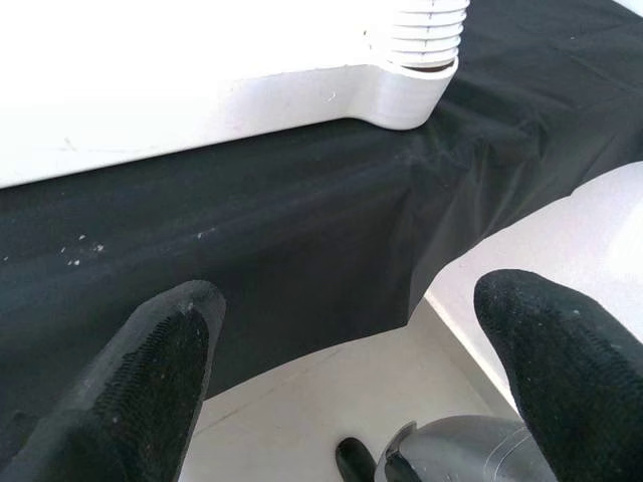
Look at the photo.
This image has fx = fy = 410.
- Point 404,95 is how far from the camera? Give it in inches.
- around 9.3 in
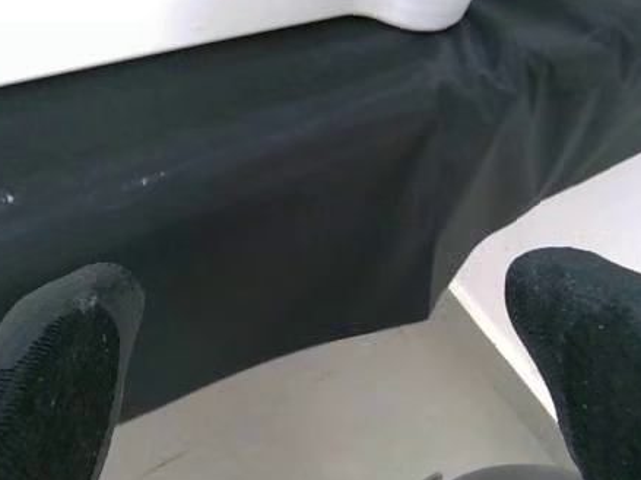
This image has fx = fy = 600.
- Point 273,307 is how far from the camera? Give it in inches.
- around 9.9 in
